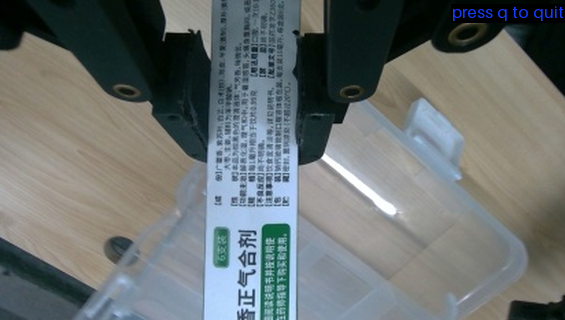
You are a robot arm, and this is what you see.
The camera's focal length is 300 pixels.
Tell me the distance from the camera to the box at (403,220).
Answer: The depth is 0.394 meters.
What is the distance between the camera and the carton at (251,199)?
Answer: 0.091 meters, roughly.
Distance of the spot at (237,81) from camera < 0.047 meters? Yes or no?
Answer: no
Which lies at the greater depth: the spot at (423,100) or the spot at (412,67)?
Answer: The spot at (412,67) is further.
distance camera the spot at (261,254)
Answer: That's 0.091 meters.
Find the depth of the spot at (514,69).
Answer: Its depth is about 0.325 meters.
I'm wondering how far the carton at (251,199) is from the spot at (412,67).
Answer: 0.302 meters or so.
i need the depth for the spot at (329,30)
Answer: Approximately 0.053 meters.
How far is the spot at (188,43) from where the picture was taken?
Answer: The spot at (188,43) sits about 0.078 meters away.
